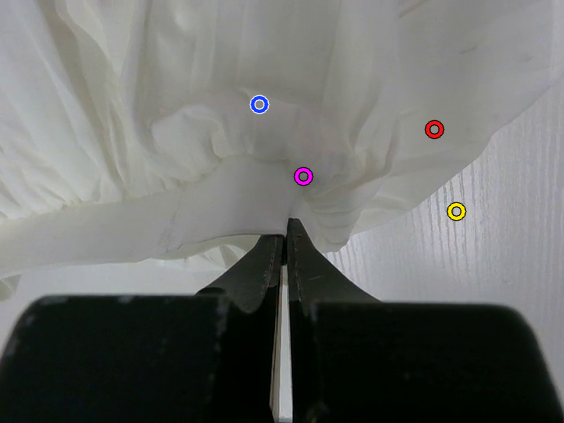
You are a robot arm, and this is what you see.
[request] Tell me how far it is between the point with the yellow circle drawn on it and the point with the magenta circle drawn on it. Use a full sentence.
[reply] A string stretched from the point with the yellow circle drawn on it to the point with the magenta circle drawn on it would measure 101 mm.
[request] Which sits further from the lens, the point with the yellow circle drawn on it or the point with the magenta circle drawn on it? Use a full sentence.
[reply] Comparing the point with the yellow circle drawn on it and the point with the magenta circle drawn on it, the more distant object is the point with the yellow circle drawn on it.
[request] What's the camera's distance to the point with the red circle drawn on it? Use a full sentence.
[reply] In this image, the depth of the point with the red circle drawn on it is roughly 186 mm.
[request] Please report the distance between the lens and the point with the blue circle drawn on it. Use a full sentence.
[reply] From the lens, the point with the blue circle drawn on it is about 170 mm away.
